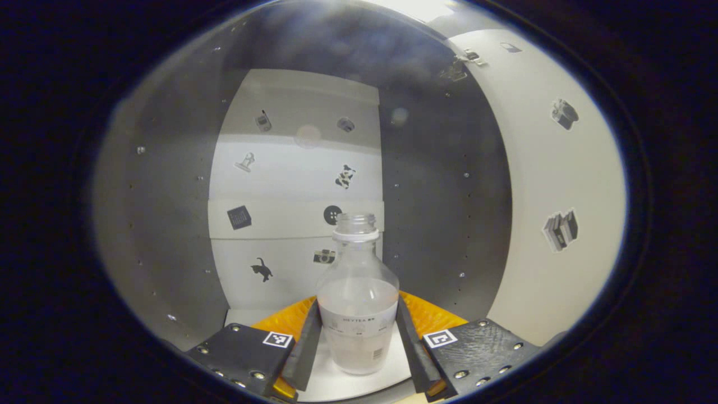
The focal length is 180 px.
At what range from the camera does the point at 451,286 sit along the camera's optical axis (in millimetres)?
225

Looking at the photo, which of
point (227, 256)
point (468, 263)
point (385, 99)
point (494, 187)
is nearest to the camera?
point (494, 187)

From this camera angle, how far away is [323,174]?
34.1cm

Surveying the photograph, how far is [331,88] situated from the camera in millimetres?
355

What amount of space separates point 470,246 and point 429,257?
0.276 ft

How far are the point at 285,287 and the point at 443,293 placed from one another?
286mm

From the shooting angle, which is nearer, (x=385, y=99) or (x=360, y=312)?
(x=360, y=312)

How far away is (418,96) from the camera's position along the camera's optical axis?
0.279 metres

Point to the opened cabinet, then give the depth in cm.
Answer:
(449,197), 24.4 cm

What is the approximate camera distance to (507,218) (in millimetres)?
156

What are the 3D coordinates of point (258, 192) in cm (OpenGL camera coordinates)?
(-17.5, 2.6, -28.1)

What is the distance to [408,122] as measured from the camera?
0.316 metres

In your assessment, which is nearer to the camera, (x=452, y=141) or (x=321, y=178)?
(x=452, y=141)

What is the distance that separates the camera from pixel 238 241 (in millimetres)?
258

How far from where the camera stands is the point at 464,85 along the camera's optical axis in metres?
0.180

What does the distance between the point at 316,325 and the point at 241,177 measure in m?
0.288

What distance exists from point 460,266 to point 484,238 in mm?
63

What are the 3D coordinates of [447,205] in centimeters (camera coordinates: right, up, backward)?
(13.5, 0.0, -24.7)
